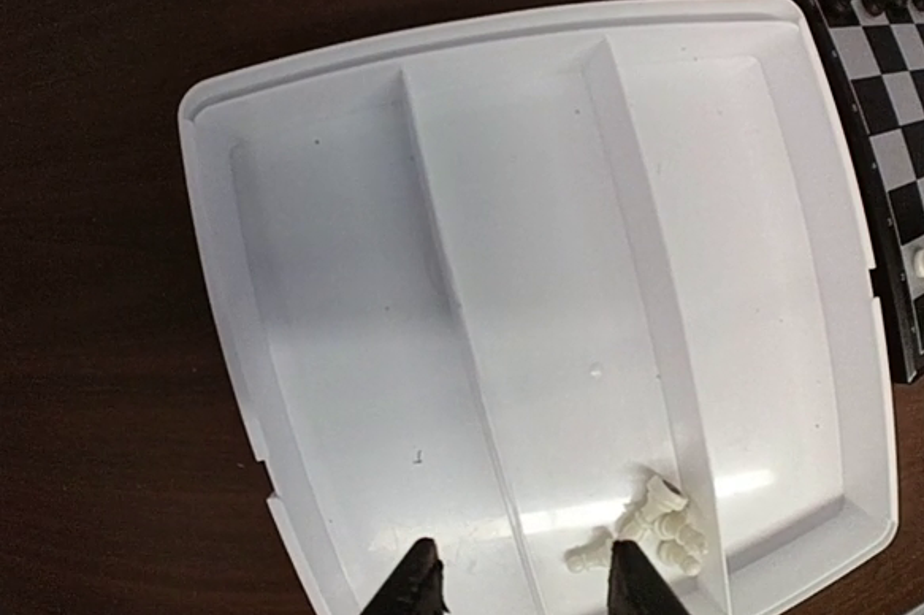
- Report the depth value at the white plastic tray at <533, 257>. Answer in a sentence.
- Its depth is about 21.7 centimetres.
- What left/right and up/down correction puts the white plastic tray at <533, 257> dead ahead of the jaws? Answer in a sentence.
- Shift it 0.2 centimetres right and 0.8 centimetres up.
